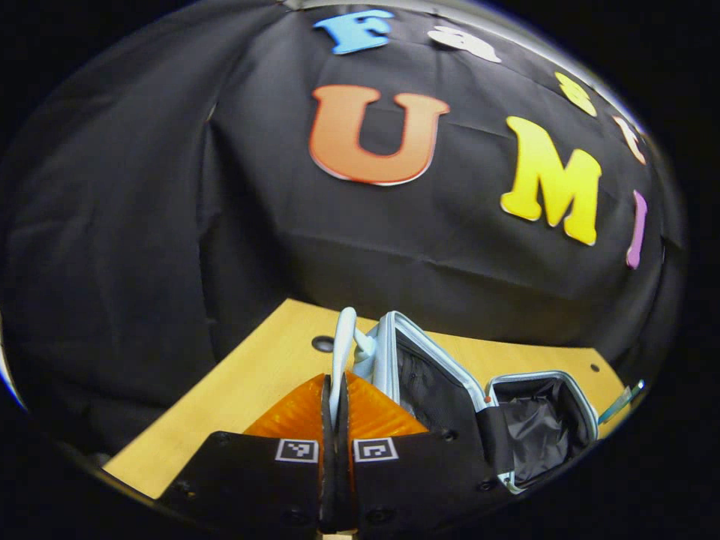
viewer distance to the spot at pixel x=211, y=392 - 24 cm
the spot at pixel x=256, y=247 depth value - 49 cm
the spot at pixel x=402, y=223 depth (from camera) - 46 cm
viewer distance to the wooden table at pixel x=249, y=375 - 30 cm
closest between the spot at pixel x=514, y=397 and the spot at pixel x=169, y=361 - The spot at pixel x=514, y=397
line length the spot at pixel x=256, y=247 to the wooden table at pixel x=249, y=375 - 32 cm
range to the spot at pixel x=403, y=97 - 38 cm
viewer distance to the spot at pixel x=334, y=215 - 47 cm
